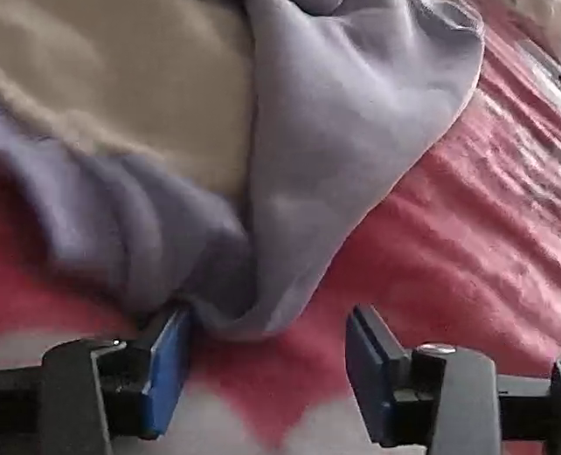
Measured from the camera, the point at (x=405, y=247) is 230 mm away.
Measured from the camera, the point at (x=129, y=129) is 192 mm away.
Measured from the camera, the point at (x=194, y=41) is 235 mm away.
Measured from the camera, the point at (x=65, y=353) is 91 mm away.
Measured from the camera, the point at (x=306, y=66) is 236 mm away.
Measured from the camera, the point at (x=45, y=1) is 213 mm away.
